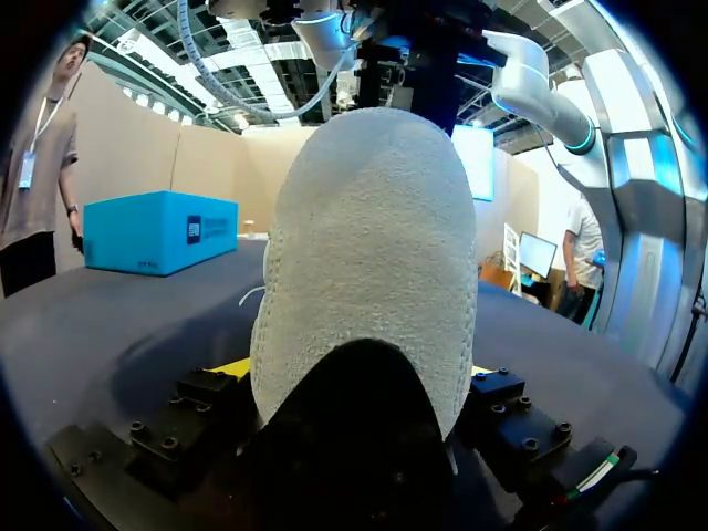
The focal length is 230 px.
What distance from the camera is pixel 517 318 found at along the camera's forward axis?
10.33 inches

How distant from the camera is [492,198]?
158.7 centimetres

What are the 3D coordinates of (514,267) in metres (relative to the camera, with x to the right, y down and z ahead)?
(1.694, -0.040, 2.014)

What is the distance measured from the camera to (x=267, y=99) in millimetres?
3762

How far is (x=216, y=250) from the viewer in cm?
49.8

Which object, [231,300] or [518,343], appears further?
[231,300]

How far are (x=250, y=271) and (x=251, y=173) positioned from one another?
2.358 metres

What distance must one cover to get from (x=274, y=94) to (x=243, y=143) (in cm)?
260.6

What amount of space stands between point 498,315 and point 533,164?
139.11 inches

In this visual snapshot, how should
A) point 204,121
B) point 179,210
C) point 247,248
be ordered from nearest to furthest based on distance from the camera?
1. point 179,210
2. point 247,248
3. point 204,121

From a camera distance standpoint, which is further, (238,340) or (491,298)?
(491,298)

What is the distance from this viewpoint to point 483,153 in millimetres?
1546

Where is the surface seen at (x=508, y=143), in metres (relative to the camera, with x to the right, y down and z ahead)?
(2.938, -2.407, 3.190)

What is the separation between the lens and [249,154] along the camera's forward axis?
2.233 m

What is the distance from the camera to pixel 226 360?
0.139 meters

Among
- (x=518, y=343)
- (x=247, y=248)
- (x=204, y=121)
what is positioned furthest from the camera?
(x=204, y=121)

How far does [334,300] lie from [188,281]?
1.124 ft

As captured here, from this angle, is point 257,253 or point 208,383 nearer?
point 208,383

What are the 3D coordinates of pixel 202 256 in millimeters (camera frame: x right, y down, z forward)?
(-321, -32, 430)

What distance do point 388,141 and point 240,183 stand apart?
2754 millimetres

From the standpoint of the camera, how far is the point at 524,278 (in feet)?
6.582

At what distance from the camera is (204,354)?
0.139 meters

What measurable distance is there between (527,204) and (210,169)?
365.0cm
